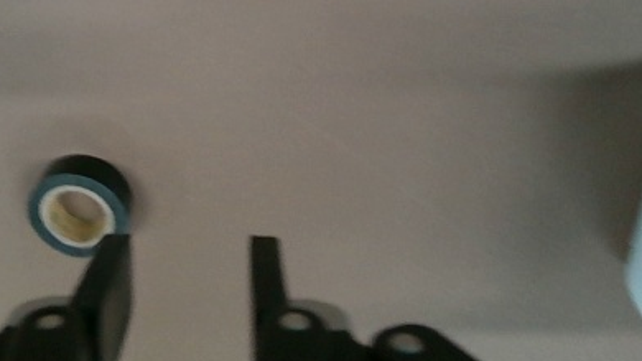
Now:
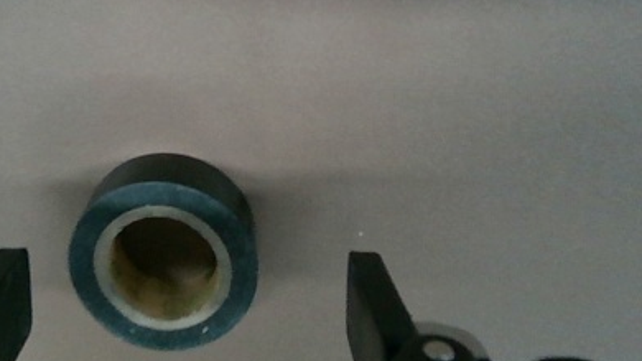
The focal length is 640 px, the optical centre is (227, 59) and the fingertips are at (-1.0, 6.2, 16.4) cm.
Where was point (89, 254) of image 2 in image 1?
[37, 208]
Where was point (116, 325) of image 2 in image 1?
[54, 244]
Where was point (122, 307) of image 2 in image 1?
[57, 235]
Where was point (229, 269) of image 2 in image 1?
[112, 218]
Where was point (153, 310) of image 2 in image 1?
[74, 236]
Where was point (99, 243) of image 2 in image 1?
[42, 203]
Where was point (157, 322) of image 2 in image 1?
[75, 243]
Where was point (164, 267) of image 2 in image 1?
[80, 212]
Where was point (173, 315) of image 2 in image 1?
[84, 239]
